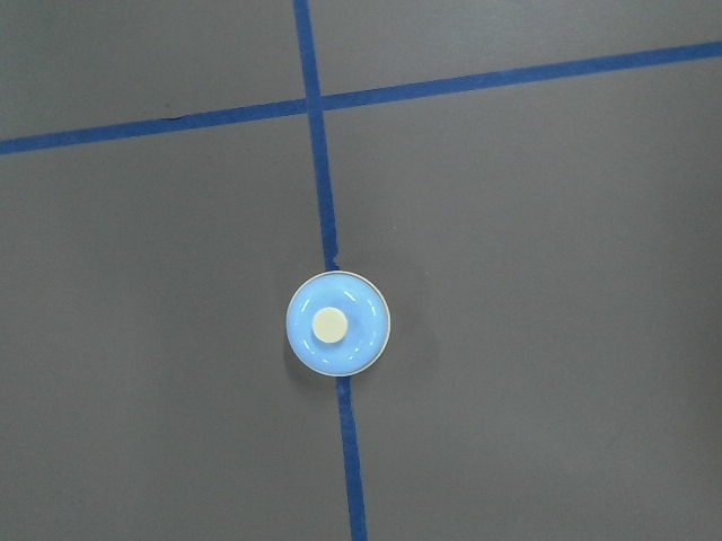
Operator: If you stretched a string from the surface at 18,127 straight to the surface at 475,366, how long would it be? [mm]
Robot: 344
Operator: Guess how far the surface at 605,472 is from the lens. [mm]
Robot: 313
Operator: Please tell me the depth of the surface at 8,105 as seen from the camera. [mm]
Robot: 355
